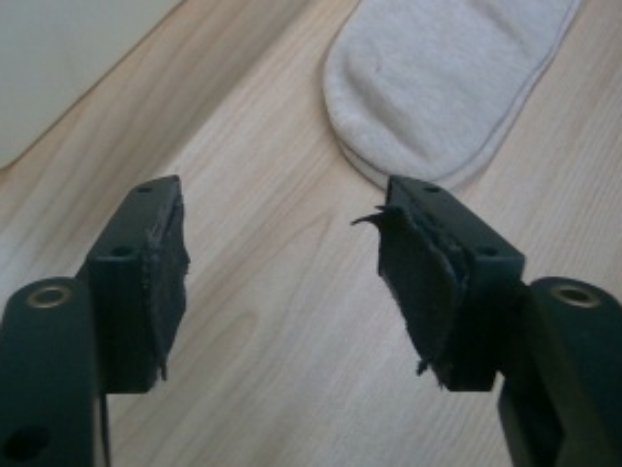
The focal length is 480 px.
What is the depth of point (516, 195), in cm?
19.9
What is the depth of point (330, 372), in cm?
16.8
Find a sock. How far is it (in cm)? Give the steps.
Position in the image: (459, 60)
Endpoints: (363, 0), (525, 96)
Apparent size = sqrt((525 - 363)^2 + (96 - 0)^2) = 188 px
Physical size ≈ 8.5 cm
Depth = focal length * physical size / apparent size = 480 * 8.5 / 188 = 21.7 cm
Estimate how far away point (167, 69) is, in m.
0.197
